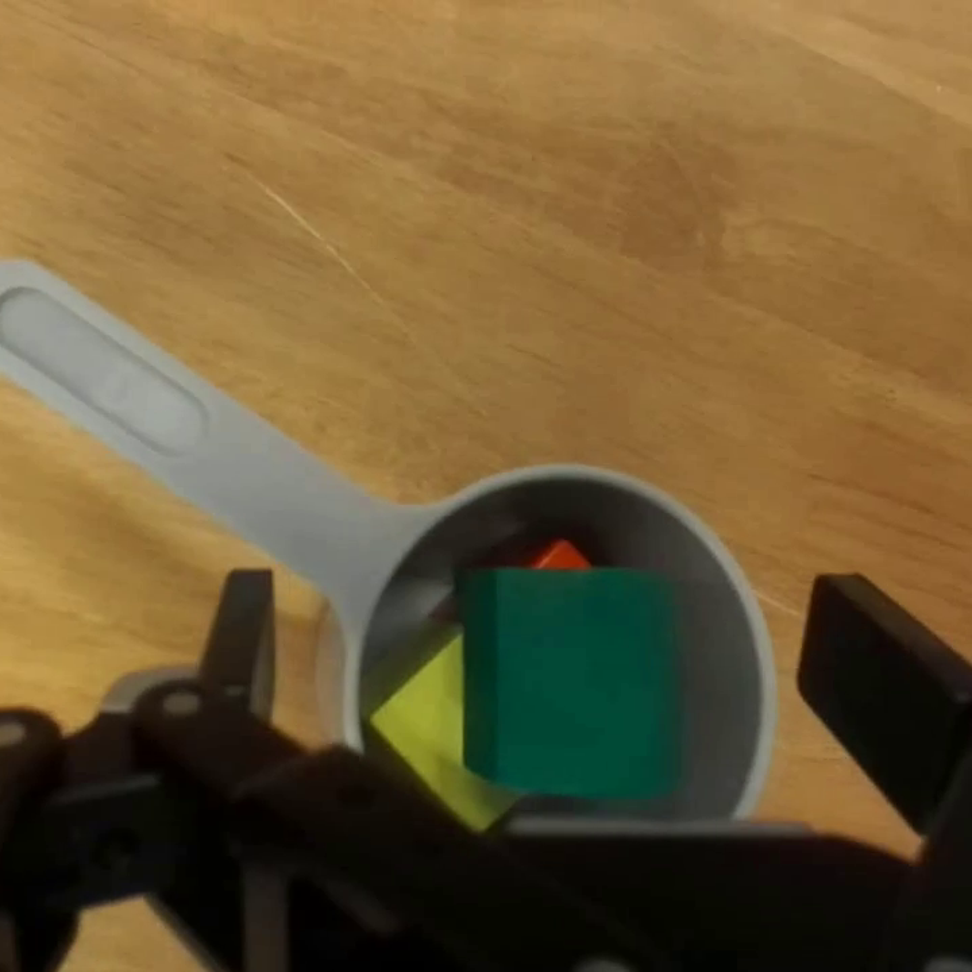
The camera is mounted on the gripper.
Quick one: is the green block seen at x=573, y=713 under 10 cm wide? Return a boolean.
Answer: True
